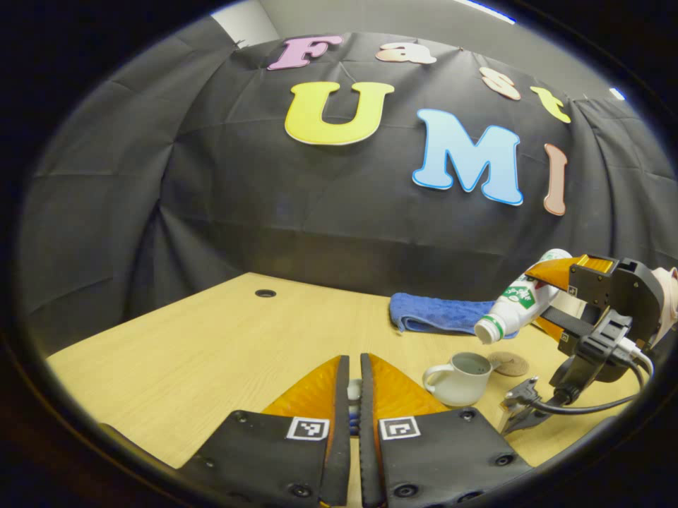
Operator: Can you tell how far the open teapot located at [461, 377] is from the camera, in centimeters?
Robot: 19.2
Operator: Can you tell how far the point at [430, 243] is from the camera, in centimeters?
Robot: 64.1
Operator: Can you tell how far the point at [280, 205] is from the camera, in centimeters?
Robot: 67.3
